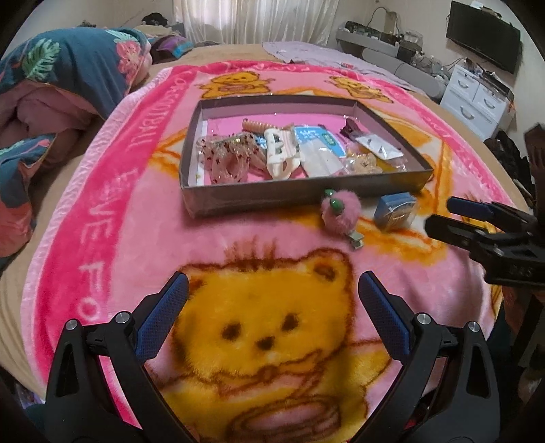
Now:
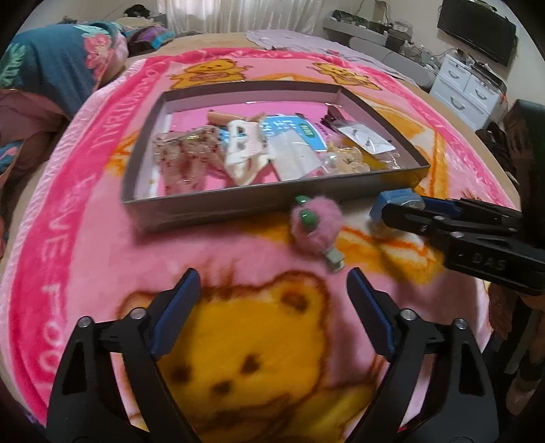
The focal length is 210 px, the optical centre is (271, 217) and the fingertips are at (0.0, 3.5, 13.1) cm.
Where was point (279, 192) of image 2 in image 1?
[310, 186]
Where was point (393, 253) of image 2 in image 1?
[402, 240]
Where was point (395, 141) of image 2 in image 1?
[404, 149]
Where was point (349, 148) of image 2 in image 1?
[365, 154]
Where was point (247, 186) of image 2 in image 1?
[288, 179]
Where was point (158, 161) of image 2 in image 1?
[201, 160]
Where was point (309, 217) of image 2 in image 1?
[337, 204]
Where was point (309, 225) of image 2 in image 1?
[336, 210]
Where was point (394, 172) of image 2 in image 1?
[402, 174]
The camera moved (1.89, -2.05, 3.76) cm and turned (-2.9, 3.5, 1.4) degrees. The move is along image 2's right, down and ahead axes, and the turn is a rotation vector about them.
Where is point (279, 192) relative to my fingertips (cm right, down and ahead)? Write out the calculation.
Match in image 1: (310, 186)
Lens distortion: too large to triangulate
Depth by eye ≈ 14.9 cm
Right of the camera = (x - centre x) × depth / focal length = (279 - 271) × 14.9 / 210 = 0.6 cm
Down from the camera = (y - centre y) × depth / focal length = (192 - 217) × 14.9 / 210 = -1.8 cm
Offset = (right, down, depth) - fingertips = (0.6, -1.8, 14.9) - (0.0, 3.5, 13.1) = (0.6, -5.3, 1.8) cm
Is that point where the fingertips would close? no
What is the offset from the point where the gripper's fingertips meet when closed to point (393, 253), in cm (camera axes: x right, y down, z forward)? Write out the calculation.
Match in image 1: (402, 240)
Lens distortion: too large to triangulate
Depth by eye ≈ 15.7 cm
Right of the camera ≈ 10.5 cm
Down from the camera ≈ 3.1 cm
Offset = (right, down, depth) - fingertips = (10.5, 3.1, 15.7) - (0.0, 3.5, 13.1) = (10.5, -0.4, 2.6) cm
Is that point where the fingertips would close? no
